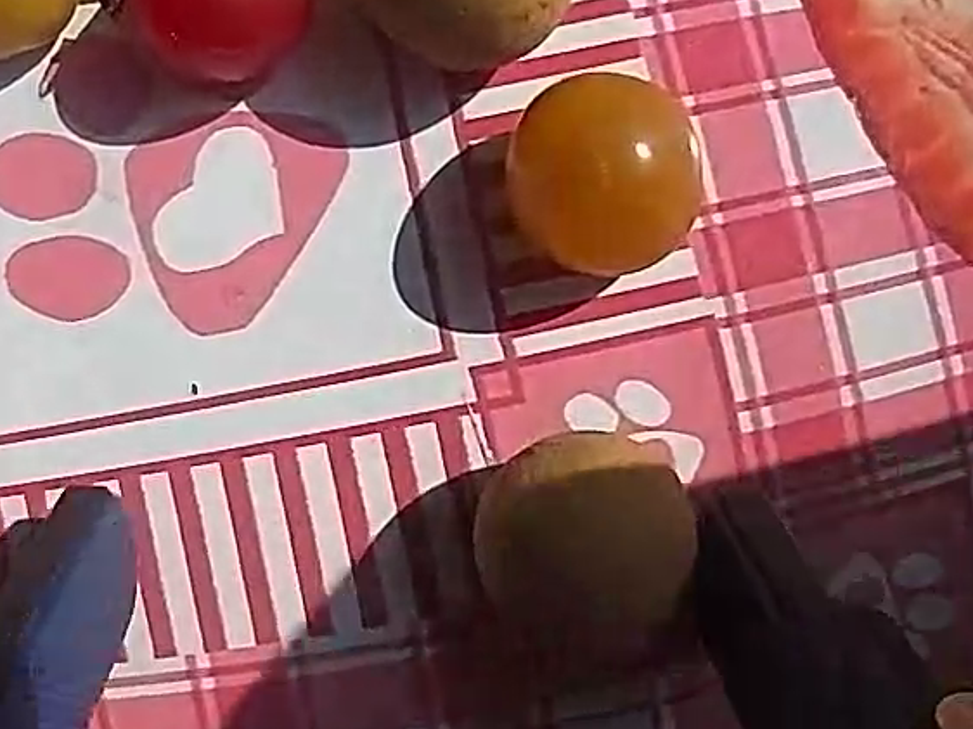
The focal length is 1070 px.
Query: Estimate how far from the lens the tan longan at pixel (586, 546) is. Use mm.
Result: 106 millimeters
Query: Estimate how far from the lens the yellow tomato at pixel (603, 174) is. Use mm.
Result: 115 millimeters
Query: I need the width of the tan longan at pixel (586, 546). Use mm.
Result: 24 millimeters
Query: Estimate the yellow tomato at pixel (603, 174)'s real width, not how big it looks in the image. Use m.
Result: 0.023 meters
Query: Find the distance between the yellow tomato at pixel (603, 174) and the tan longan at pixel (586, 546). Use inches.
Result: 1.6 inches
